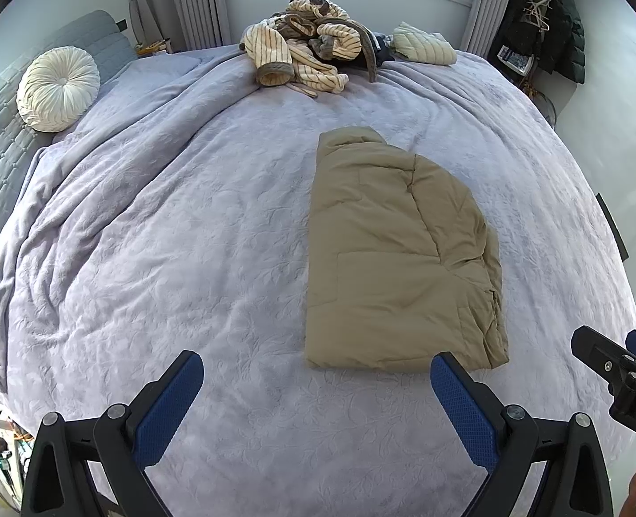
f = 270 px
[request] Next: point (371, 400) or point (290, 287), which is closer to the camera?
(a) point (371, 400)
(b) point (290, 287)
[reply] (a) point (371, 400)
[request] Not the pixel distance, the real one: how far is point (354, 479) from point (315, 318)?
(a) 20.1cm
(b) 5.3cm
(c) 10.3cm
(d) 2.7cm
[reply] (a) 20.1cm
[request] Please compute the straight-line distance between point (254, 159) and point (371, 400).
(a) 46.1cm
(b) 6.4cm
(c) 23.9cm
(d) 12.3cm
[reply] (a) 46.1cm
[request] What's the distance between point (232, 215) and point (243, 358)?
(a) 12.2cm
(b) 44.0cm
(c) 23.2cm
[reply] (c) 23.2cm
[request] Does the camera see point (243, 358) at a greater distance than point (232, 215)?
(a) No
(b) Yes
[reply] (a) No
